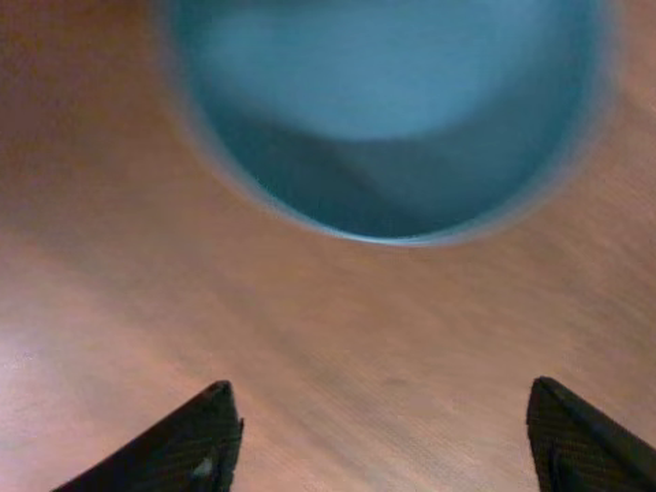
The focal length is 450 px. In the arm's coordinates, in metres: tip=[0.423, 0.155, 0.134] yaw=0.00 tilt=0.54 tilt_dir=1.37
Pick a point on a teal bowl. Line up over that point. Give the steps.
Teal bowl: pixel (394, 115)
Spot straight below the gripper: (354, 328)
Offset right in the picture ≈ 0.020 m
Offset up in the picture ≈ 0.118 m
Picture right, in the arm's axes = (cos(yaw), sin(yaw)) = (cos(0.00), sin(0.00)) = (1.000, 0.000)
Picture up, in the arm's axes = (-sin(yaw), cos(yaw)) = (0.000, 1.000)
Move = offset right × picture right + offset up × picture up = 0.020 × (1.000, 0.000) + 0.118 × (0.000, 1.000) = (0.020, 0.118) m
Goal = tip + move = (0.423, 0.155) + (0.020, 0.118) = (0.443, 0.273) m
Length of the move = √(0.020² + 0.118²) = 0.120 m
Lined up to begin with (within 0.02 m)? 0.120 ≥ 0.02, so no
